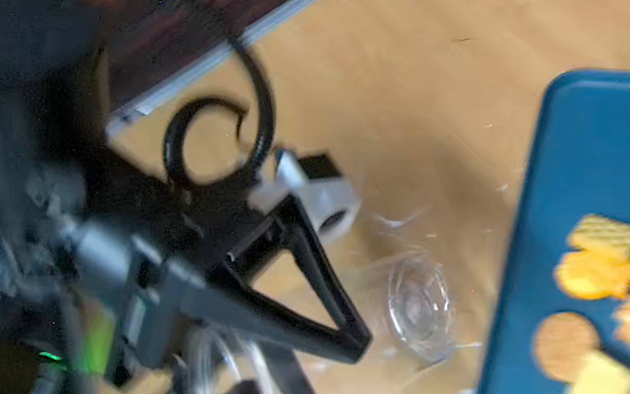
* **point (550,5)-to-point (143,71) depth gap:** 24.3 cm
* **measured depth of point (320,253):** 25.8 cm
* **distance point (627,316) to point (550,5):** 31.2 cm
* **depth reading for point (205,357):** 29.4 cm
